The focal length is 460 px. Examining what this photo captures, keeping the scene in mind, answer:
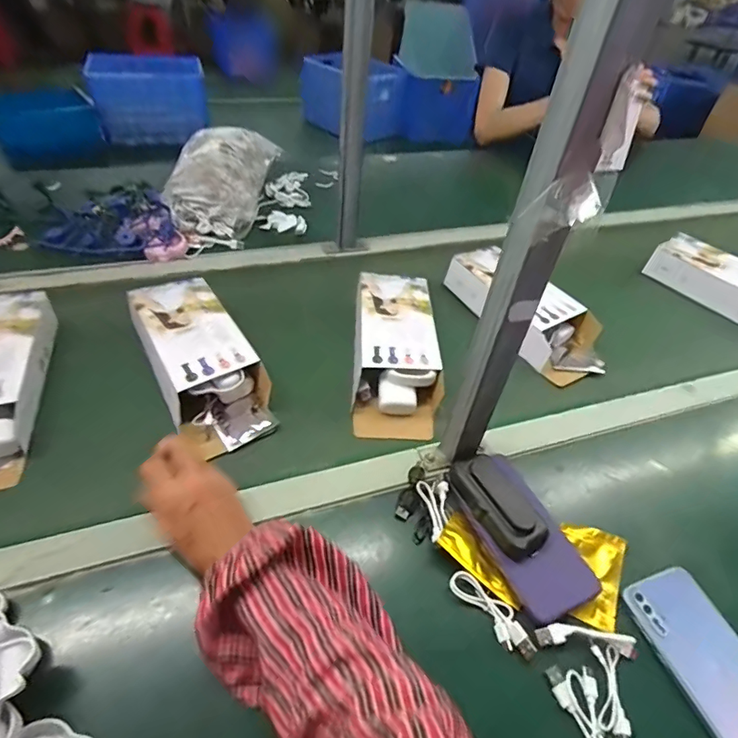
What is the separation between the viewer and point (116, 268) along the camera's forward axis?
28.97 inches

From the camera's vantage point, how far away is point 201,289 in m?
0.594

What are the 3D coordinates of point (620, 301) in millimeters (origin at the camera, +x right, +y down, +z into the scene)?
(435, -117, 800)

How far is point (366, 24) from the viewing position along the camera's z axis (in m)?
0.555

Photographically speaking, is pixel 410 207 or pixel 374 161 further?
pixel 410 207

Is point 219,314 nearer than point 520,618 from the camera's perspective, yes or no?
No

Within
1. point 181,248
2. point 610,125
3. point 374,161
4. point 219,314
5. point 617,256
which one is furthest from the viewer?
point 374,161

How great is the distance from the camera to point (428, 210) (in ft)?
3.993

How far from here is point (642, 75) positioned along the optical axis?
961 millimetres

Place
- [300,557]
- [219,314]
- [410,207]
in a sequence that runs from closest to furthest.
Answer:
[300,557]
[219,314]
[410,207]

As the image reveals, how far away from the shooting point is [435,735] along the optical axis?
25.6 centimetres

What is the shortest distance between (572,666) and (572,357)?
419 mm

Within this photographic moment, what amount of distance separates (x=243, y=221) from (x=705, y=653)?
32.50 inches

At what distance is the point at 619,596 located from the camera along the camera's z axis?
1.413 feet

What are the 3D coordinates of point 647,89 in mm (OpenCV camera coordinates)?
(603, -605, 1000)

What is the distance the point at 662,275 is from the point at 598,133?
2.055 feet

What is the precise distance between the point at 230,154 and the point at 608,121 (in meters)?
0.635

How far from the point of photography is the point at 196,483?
0.393 m

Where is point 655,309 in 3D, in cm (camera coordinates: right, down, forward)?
(48.5, -10.1, 78.5)

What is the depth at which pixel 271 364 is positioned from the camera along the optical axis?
0.861 metres

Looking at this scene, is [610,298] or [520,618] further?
[610,298]

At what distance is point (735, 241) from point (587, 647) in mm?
1282

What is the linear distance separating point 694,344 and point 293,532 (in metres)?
0.724
